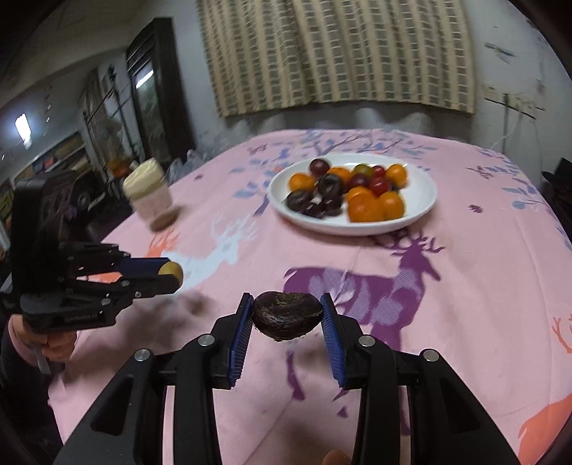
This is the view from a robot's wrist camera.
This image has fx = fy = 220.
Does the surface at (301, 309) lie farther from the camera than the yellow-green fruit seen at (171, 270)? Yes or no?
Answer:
No.
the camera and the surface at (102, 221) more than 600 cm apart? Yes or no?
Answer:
No.
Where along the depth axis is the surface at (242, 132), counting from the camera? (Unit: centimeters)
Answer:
129.8
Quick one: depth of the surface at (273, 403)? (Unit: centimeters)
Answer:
13.1
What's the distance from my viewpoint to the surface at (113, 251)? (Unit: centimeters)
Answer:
17.1
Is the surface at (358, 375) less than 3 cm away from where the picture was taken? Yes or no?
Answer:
No.
